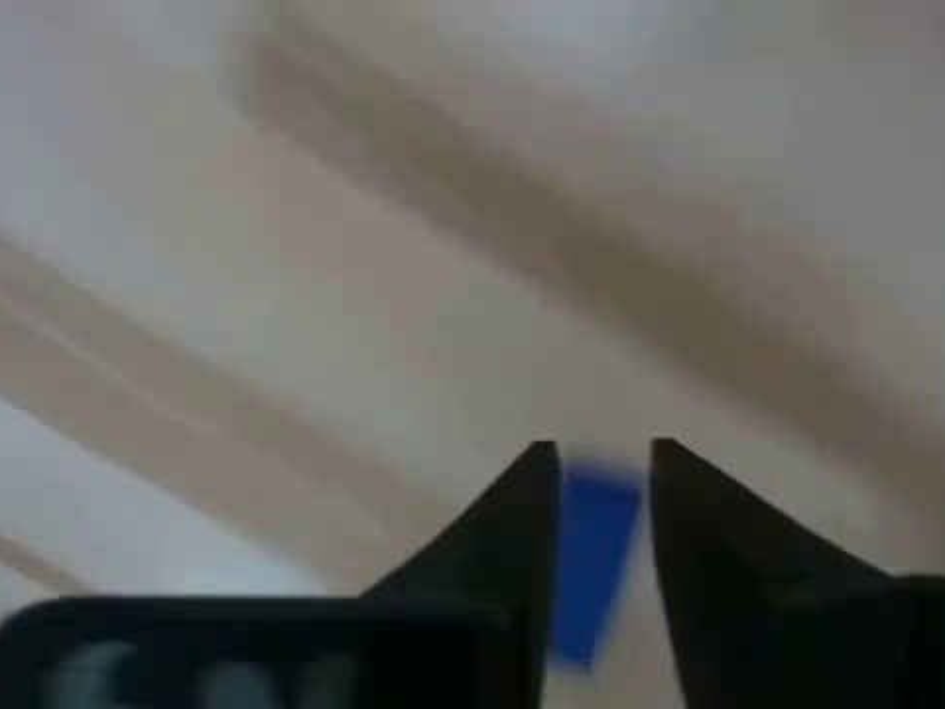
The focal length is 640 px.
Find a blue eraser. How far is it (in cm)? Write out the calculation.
Position in the image: (599, 511)
Endpoints: (577, 667), (606, 466)
Apparent size = √((606 − 577)² + (667 − 466)²) = 203 px
True size ≈ 4.6 cm
Distance = focal length × true size ÷ apparent size = 640 × 4.6 ÷ 203 = 14.5 cm
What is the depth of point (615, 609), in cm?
15.1
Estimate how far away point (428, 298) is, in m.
0.138
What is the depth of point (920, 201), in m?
0.124
